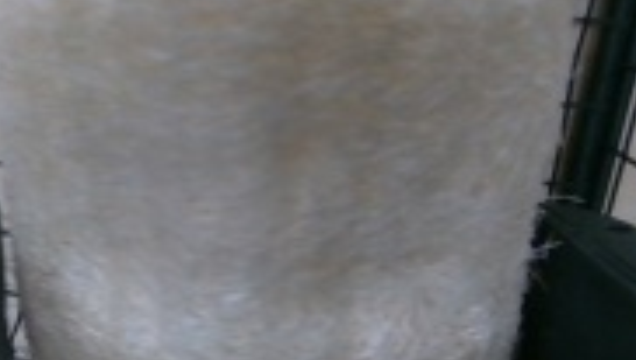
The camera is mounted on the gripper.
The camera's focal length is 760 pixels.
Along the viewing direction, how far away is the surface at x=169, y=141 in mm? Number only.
54
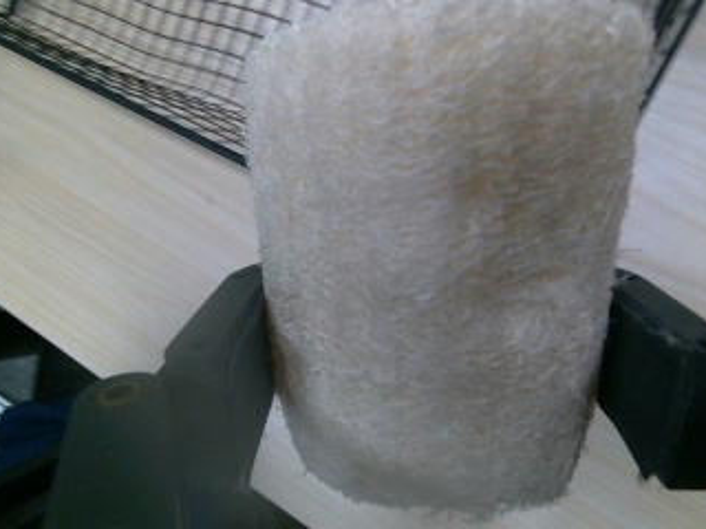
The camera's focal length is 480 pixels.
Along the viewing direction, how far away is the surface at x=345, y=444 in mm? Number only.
80
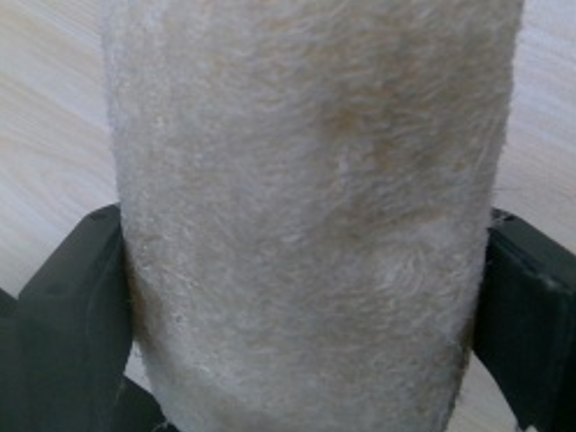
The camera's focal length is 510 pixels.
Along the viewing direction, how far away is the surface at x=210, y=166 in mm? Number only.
64
